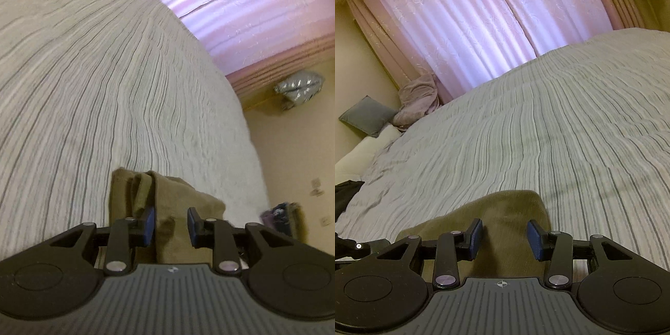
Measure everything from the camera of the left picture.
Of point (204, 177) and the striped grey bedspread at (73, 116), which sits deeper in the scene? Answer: Point (204, 177) is further.
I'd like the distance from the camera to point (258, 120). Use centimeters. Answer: It's about 218.4cm away.
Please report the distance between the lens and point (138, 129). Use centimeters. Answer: It's 27.7cm away.
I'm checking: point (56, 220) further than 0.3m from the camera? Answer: no
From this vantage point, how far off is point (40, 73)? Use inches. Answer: The depth is 5.6in.
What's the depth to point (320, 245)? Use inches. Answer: The depth is 48.0in.
